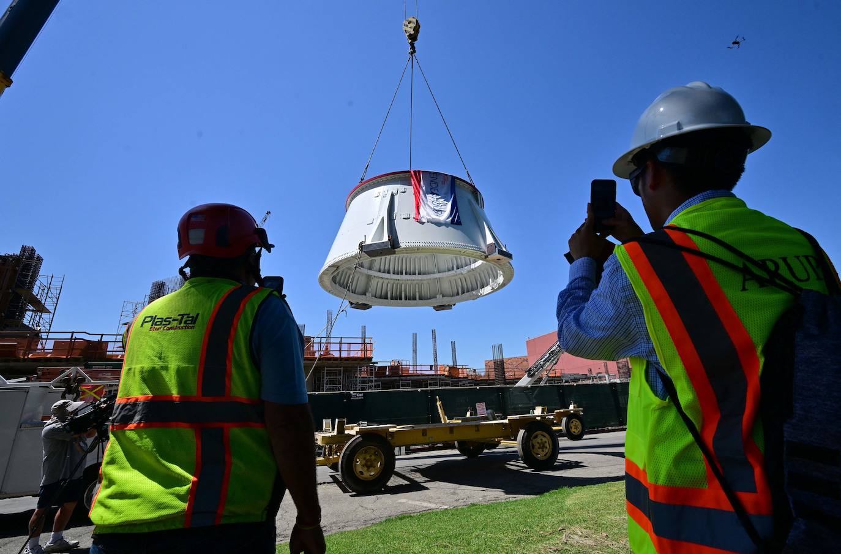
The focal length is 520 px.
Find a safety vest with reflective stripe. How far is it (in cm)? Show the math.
Location: (704, 377)
Edge pixels: (681, 551), (729, 198)
Size in pixels = √((729 - 681)² + (551 - 198)²) = 356 px
Physical size ≈ 58.0 cm
Depth = focal length × physical size / size in pixels = 520 × 58.0 / 356 = 84.7 cm
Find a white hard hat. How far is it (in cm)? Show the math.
Location: (687, 119)
Edge pixels: (613, 165), (741, 106)
Size in pixels = √((741 - 613)² + (165 - 106)²) = 141 px
Physical size ≈ 29.0 cm
Depth = focal length × physical size / size in pixels = 520 × 29.0 / 141 = 107.0 cm
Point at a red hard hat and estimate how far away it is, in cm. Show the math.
Location: (218, 231)
Edge pixels: (178, 231), (265, 232)
Size in pixels = √((265 - 178)² + (232 - 231)²) = 87 px
Physical size ≈ 23.1 cm
Depth = focal length × physical size / size in pixels = 520 × 23.1 / 87 = 138.1 cm
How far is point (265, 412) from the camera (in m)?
1.151
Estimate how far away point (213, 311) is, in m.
1.199
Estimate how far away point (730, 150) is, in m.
1.046
